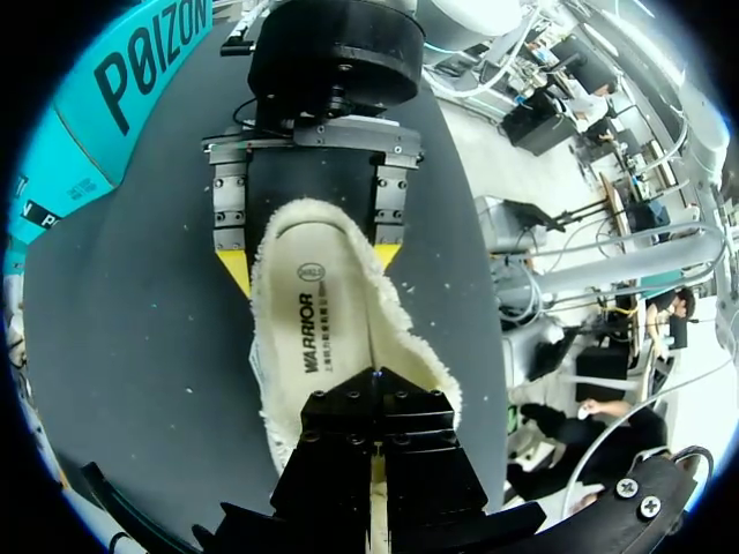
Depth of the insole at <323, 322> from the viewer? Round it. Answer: 6 inches, roughly.
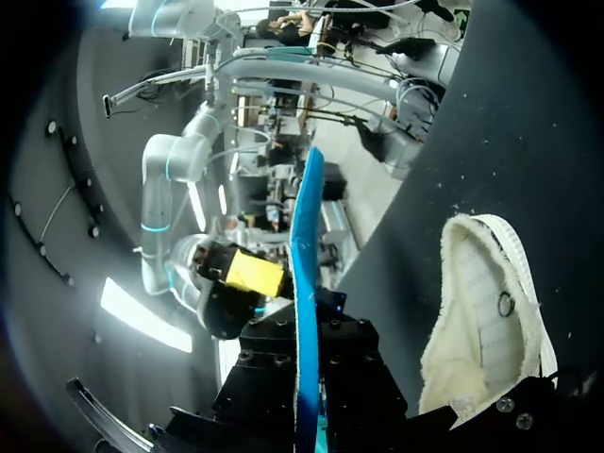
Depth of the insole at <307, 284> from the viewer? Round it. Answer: 4 inches, roughly.
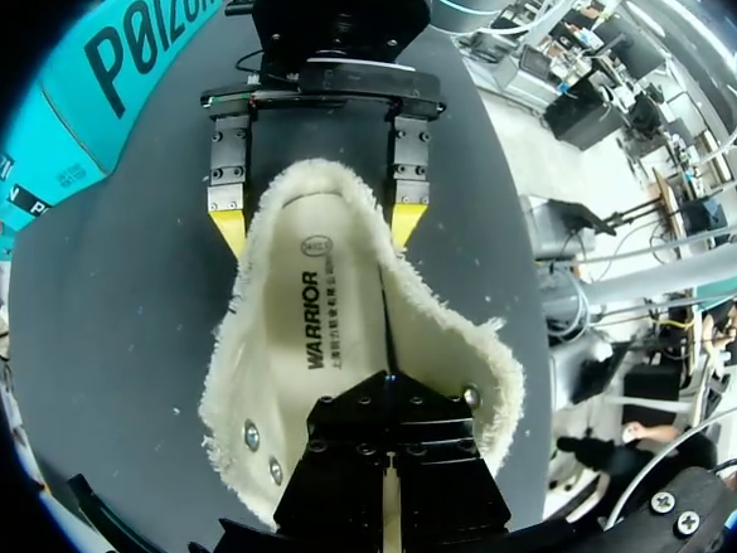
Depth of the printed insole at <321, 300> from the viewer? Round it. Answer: 5 inches, roughly.
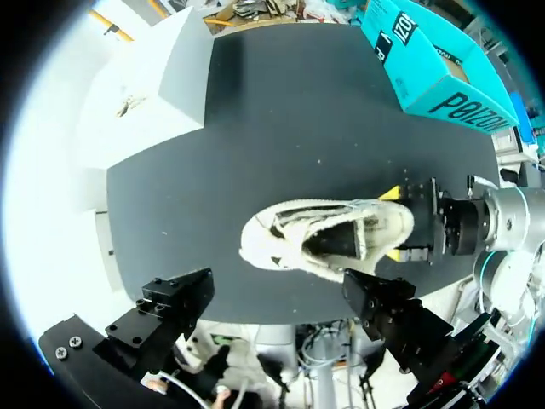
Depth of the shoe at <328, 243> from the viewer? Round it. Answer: 11 inches, roughly.
